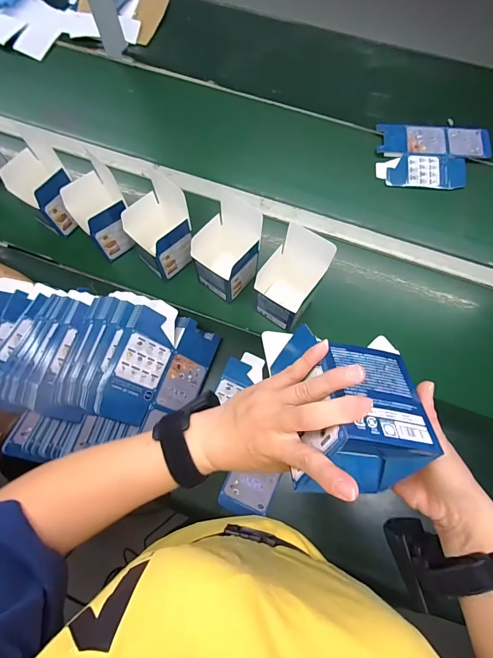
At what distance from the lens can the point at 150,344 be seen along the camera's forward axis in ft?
1.668

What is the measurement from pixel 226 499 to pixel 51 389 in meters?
0.307

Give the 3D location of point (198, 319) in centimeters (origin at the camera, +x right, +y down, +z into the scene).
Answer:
(-8.7, -1.7, 62.5)

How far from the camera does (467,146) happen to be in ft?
2.368

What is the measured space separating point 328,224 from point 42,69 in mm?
765

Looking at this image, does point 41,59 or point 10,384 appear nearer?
point 10,384

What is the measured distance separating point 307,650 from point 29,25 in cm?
124.2

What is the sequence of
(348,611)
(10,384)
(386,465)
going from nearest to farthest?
(348,611) < (386,465) < (10,384)

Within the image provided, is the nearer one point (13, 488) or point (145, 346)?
point (13, 488)

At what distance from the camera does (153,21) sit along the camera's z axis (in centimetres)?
83.4

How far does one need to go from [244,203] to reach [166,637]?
0.674m

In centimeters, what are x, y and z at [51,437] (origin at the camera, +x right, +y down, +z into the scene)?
(-29.0, 16.0, 51.2)

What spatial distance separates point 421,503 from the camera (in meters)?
0.303

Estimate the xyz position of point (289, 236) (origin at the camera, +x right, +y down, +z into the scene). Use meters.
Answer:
(0.066, -0.143, 0.530)

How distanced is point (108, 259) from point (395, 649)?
2.149 feet

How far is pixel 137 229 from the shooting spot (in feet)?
1.968

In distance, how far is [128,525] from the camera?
746 mm

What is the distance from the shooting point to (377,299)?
2.237 feet

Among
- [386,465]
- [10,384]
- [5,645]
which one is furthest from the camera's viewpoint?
[10,384]

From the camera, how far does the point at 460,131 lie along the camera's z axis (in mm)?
727

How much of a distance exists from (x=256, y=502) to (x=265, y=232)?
50.3 cm

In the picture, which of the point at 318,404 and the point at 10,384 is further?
the point at 10,384

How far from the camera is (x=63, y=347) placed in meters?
0.485
